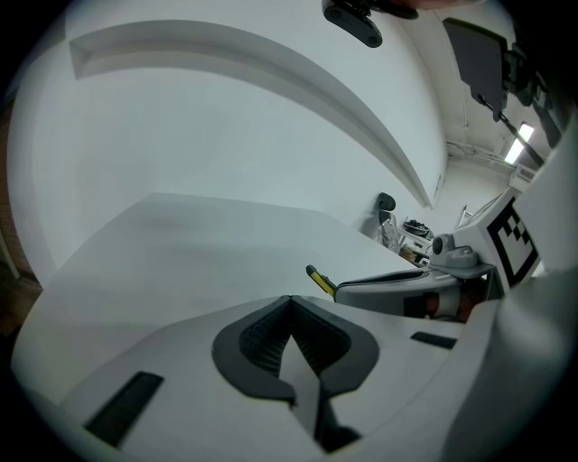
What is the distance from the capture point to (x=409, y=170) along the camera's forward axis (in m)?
1.174

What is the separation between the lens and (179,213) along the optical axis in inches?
13.50

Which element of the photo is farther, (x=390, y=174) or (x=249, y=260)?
(x=390, y=174)

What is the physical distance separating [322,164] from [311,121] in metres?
0.252

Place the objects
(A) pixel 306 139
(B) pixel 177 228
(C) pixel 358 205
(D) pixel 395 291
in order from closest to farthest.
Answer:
(D) pixel 395 291
(B) pixel 177 228
(A) pixel 306 139
(C) pixel 358 205

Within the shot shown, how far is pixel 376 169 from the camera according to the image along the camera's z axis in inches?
38.84

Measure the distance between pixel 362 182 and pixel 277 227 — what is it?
35.55 inches

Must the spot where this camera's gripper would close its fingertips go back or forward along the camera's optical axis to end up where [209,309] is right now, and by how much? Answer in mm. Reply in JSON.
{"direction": "forward", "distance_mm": 38}

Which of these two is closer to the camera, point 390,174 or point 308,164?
point 308,164

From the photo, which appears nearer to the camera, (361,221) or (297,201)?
(297,201)

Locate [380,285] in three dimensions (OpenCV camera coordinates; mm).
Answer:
(76, 46, 97)

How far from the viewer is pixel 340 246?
0.436 metres

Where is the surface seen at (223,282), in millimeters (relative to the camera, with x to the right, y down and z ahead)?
(-103, 82, 194)

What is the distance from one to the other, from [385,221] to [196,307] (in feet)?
4.504

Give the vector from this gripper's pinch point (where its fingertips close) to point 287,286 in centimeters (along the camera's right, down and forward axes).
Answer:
(-1.0, 4.3, 11.7)

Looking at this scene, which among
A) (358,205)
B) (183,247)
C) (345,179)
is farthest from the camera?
(358,205)

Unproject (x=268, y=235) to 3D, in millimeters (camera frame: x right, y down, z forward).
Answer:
(-57, 12, 380)

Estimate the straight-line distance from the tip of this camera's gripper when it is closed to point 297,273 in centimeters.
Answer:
15.8

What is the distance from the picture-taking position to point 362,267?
1.128 ft

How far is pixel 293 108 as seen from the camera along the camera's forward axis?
53.4 centimetres

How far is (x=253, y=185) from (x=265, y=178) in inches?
2.86

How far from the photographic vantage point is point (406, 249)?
2159 mm

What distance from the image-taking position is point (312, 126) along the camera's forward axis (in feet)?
2.020

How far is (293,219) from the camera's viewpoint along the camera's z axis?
1.860 ft

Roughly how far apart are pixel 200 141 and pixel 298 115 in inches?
18.83

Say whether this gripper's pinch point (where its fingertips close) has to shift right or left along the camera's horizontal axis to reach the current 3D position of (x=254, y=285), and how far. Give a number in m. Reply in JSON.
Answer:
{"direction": "left", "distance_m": 0.064}

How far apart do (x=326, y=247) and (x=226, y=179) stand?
1.683 feet
